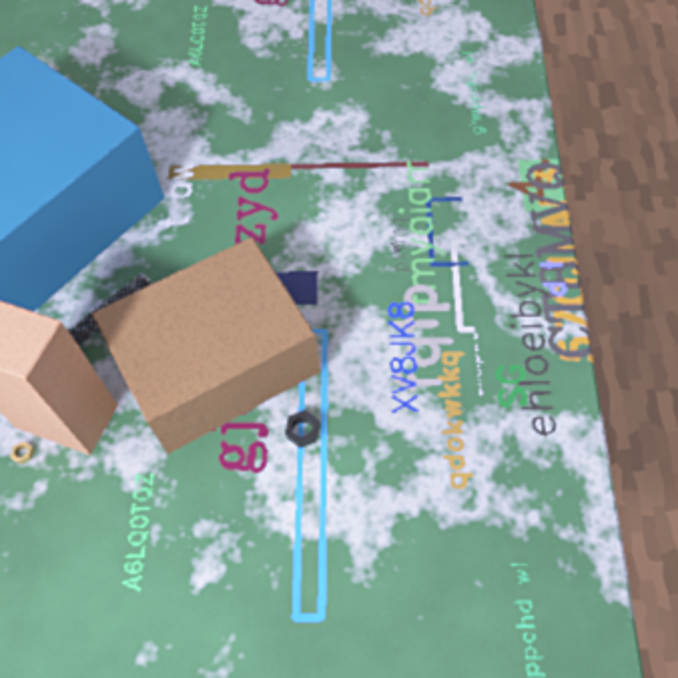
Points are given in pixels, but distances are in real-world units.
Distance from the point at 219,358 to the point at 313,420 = 0.06 metres
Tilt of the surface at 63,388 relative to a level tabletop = 90 degrees
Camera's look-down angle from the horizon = 62 degrees
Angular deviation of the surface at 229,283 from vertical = 90 degrees
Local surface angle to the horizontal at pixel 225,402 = 90 degrees
